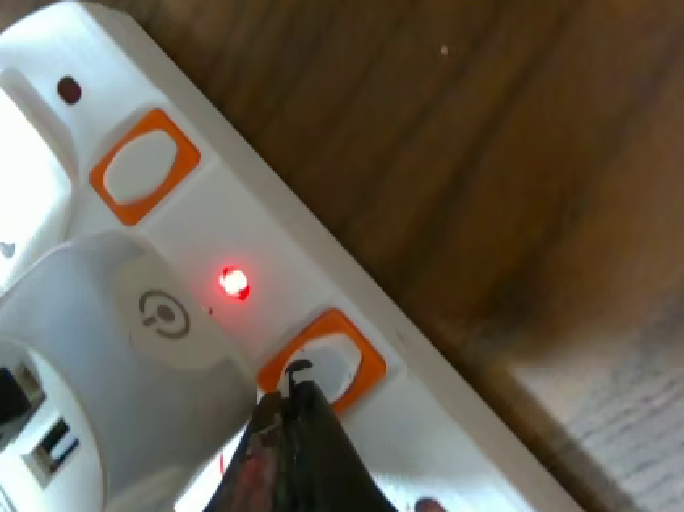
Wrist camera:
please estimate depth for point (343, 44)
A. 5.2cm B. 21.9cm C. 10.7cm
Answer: C
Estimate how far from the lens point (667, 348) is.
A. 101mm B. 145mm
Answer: A
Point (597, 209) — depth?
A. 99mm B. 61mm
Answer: A
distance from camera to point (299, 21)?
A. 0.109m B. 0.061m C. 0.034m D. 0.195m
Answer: A
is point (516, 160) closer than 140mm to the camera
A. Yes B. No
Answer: A
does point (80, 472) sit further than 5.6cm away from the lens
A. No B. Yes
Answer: B
